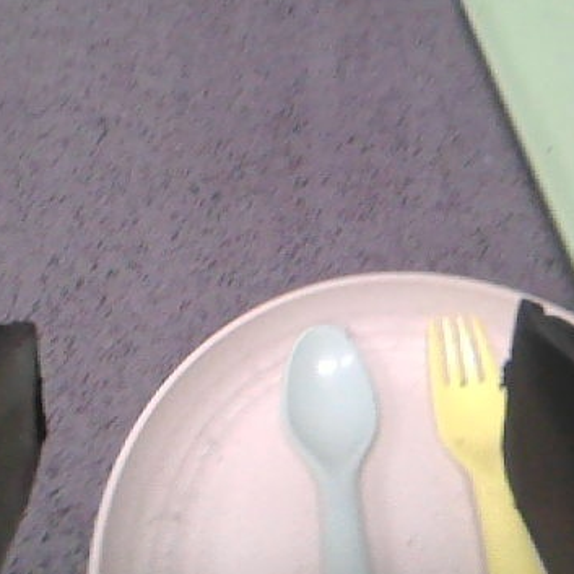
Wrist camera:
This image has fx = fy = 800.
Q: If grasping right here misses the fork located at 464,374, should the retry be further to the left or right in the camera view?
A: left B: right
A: B
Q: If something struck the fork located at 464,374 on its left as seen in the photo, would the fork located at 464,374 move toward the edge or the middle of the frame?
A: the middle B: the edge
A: B
